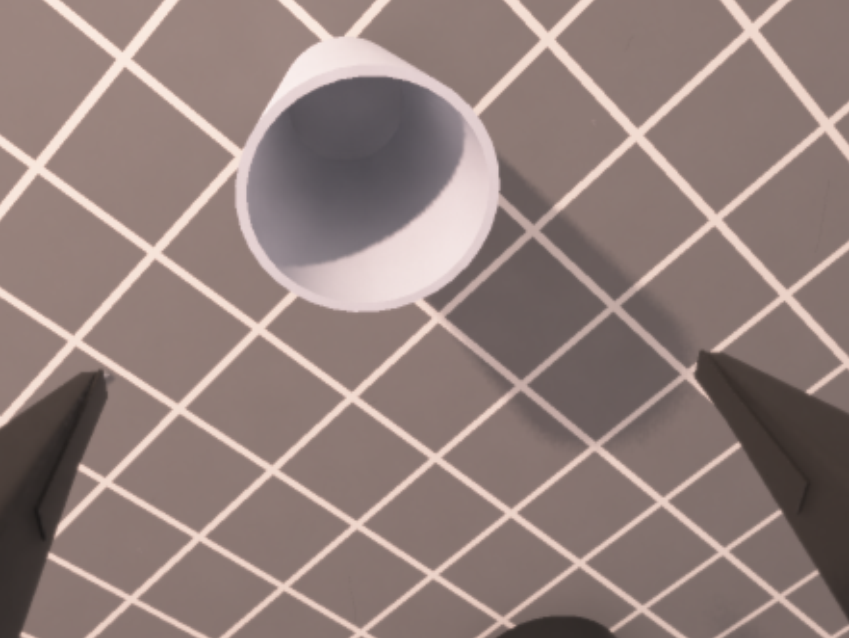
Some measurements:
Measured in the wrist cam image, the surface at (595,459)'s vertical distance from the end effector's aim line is 20.0 cm down.
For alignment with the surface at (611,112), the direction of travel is right.
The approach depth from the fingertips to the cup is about 17.7 cm.
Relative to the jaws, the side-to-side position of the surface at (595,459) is 12.4 cm to the right.
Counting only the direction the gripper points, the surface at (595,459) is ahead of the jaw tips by 20.5 cm.
